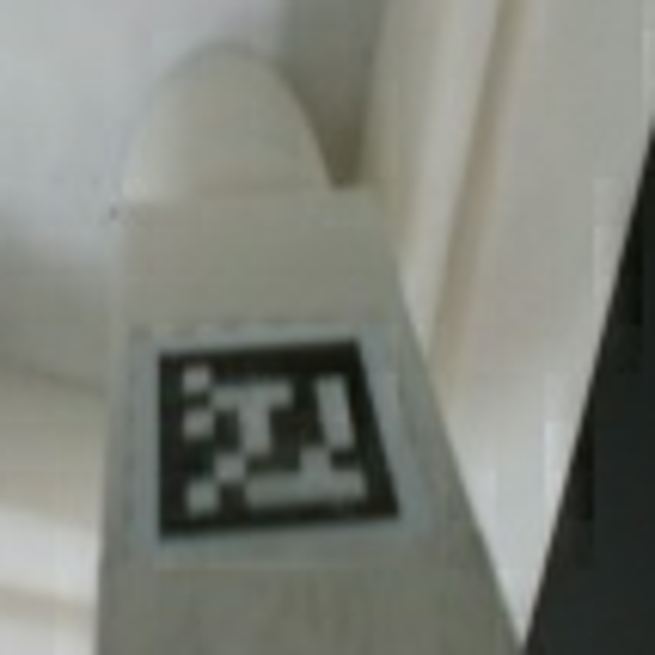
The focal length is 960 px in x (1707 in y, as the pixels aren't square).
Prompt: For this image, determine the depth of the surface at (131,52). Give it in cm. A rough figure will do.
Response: 14 cm

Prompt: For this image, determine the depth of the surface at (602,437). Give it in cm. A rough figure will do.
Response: 18 cm

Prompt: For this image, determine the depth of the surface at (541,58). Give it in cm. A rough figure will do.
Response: 13 cm

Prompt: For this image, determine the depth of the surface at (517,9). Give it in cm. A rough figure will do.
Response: 13 cm

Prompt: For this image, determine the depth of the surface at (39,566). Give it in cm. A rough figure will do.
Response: 13 cm

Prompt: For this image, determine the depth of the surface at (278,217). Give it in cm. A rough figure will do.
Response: 11 cm

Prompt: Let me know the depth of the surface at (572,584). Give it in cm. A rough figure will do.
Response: 18 cm

